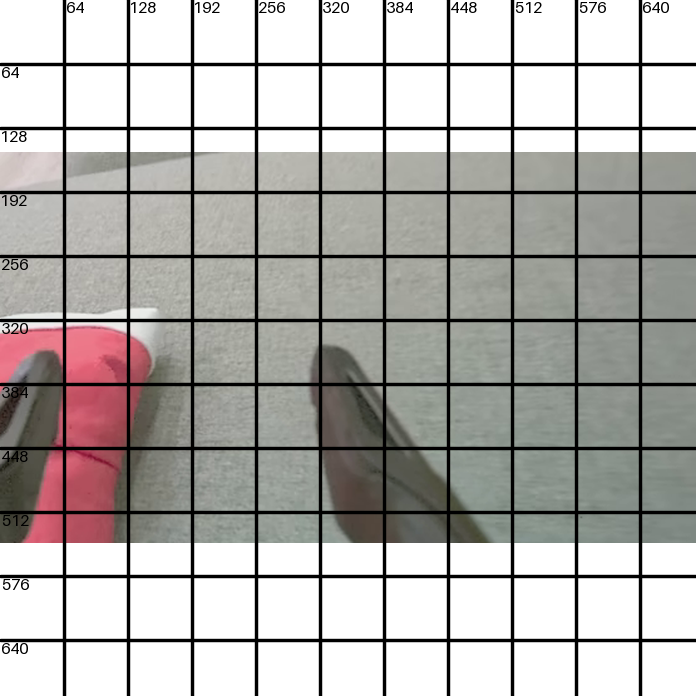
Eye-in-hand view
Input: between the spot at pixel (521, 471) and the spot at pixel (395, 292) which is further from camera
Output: the spot at pixel (395, 292)
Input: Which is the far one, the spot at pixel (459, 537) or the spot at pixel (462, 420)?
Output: the spot at pixel (462, 420)
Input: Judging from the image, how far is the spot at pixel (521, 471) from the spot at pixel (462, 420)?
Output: roughly 2.3 cm
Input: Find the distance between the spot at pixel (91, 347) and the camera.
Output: roughly 20.4 cm
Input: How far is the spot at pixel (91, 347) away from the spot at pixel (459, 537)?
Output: roughly 16.3 cm
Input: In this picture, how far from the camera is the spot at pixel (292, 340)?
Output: roughly 24.7 cm
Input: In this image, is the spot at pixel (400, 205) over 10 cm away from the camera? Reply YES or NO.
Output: YES
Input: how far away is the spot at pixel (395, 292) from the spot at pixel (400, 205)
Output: roughly 6.9 cm
